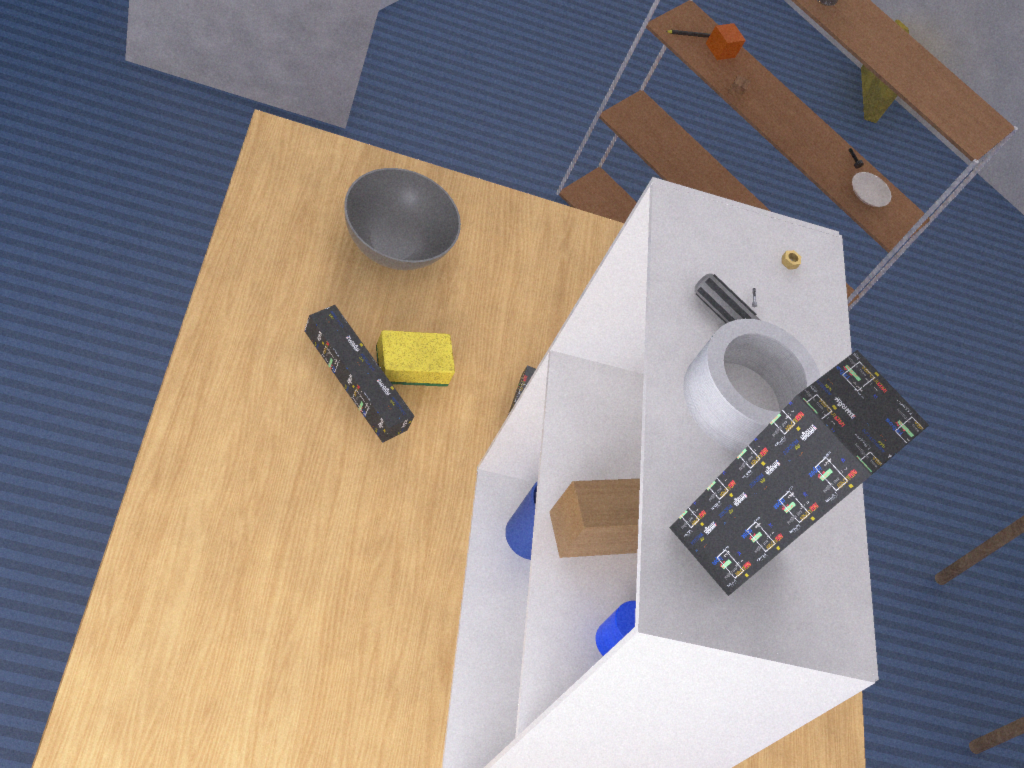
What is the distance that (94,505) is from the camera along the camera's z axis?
2280 millimetres

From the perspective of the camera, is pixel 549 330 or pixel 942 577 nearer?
pixel 549 330

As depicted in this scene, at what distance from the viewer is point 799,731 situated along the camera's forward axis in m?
1.593

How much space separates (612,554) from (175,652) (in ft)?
1.699

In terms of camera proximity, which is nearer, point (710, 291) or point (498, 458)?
point (710, 291)

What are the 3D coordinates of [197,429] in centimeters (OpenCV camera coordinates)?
(-39.7, 5.8, 155.6)

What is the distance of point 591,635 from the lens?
1.233 meters

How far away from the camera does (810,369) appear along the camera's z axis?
103.7 centimetres

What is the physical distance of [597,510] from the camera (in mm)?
1224

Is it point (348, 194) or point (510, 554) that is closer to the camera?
point (510, 554)

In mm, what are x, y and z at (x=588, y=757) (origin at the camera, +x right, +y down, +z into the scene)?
(72, 354, 1165)

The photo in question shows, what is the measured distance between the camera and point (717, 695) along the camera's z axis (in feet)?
3.291

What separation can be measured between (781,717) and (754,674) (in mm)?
98

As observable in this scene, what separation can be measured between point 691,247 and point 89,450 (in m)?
1.558

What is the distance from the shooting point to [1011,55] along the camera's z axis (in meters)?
3.372

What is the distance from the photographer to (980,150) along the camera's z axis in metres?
2.258

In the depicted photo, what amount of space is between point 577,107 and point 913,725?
5.651ft
